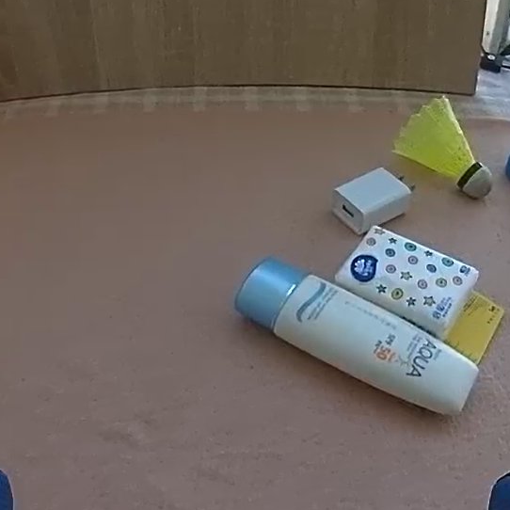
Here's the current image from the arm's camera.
Assuming the camera doesn't move, which way should the yellow shuttlecock at (434, 141) be pushed sideways so it sits in the horizontal centre of the image?
Answer: left
Is the white sunscreen bottle at (308, 311) narrow enough to fit between the fingers when they open to 3 centimetres? Reply YES or NO.
Answer: NO
I'm trying to figure out the layout here. Is the white sunscreen bottle at (308, 311) on the left or the right of the yellow shuttlecock at (434, 141) in the photo?
Answer: left
In the photo, compared with the white sunscreen bottle at (308, 311), is the yellow shuttlecock at (434, 141) down or up?
Answer: up
